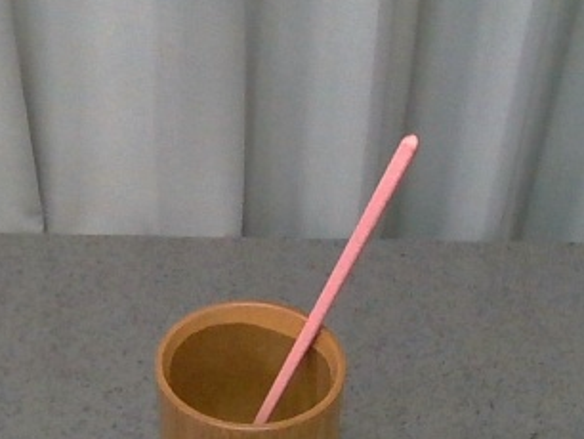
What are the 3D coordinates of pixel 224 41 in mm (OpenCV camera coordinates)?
(-51, -134, 566)

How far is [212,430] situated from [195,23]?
13.19 inches

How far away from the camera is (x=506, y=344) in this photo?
21.72 inches

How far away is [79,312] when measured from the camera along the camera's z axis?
0.546 meters

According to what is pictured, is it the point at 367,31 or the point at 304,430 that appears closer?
the point at 304,430

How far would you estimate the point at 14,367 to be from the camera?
493 mm

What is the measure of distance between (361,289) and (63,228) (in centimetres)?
26.4

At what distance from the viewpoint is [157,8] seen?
534mm

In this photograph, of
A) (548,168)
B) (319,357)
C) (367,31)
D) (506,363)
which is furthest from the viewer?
(548,168)

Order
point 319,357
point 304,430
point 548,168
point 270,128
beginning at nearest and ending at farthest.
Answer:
point 304,430
point 319,357
point 270,128
point 548,168

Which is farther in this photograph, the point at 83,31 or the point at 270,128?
the point at 270,128

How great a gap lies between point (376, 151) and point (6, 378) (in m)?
0.338

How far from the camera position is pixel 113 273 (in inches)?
23.11

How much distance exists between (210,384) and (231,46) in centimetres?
29.4

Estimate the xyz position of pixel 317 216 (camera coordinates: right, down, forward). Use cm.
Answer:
(2.1, -0.3, 67.3)

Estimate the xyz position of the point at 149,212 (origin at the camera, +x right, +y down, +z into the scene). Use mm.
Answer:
(-120, -6, 630)

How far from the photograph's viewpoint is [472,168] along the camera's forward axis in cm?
66.4

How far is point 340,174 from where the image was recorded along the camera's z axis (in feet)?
2.116

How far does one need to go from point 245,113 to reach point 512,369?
280 millimetres

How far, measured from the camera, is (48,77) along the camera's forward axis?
0.582 m

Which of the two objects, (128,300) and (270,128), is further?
(270,128)

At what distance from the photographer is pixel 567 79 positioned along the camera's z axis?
662mm

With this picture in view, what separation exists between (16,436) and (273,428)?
0.716 feet
